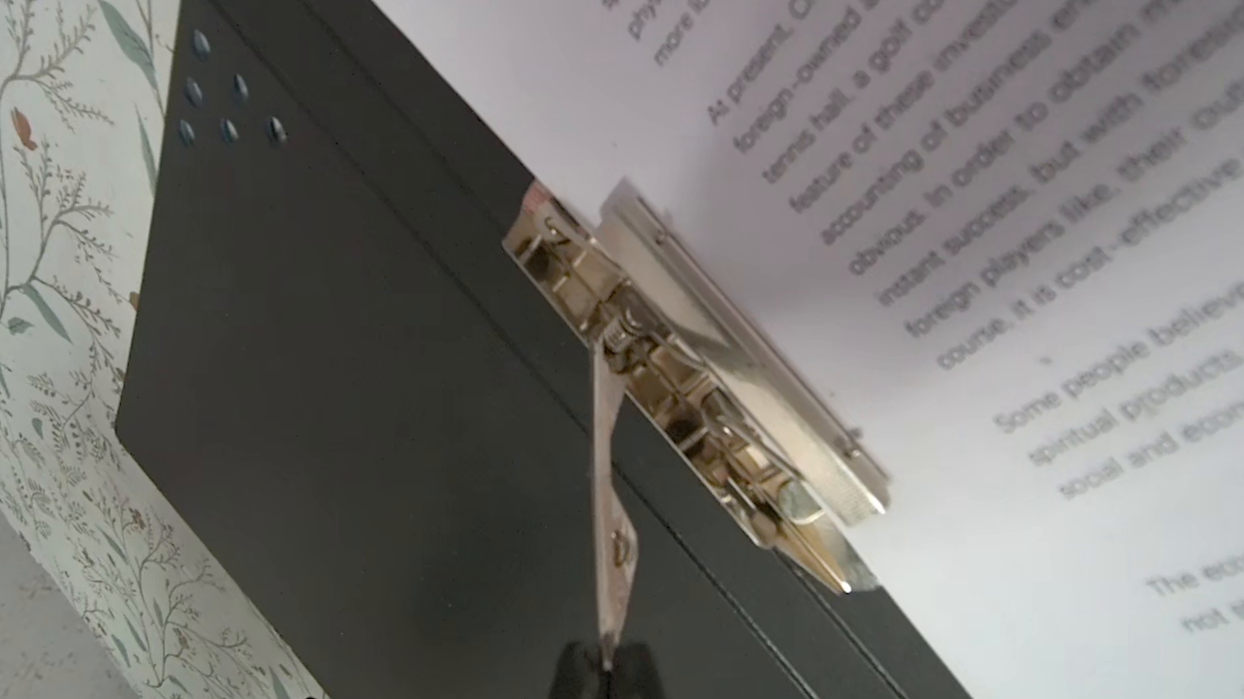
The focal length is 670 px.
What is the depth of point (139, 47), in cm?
19.5
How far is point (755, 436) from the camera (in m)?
0.12
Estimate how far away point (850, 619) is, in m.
0.14
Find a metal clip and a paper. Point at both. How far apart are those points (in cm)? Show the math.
Metal clip: pixel (787, 469), depth ≈ 12.2 cm
Paper: pixel (1059, 40), depth ≈ 8.3 cm
Offset in the image plane ≈ 6.4 cm
Depth offset = 12.2 - 8.3 = 3.9 cm
Straight-line distance = sqrt(offset in the image plane^2 + depth offset^2) = sqrt(6.4^2 + 3.9^2) = 7.5 cm
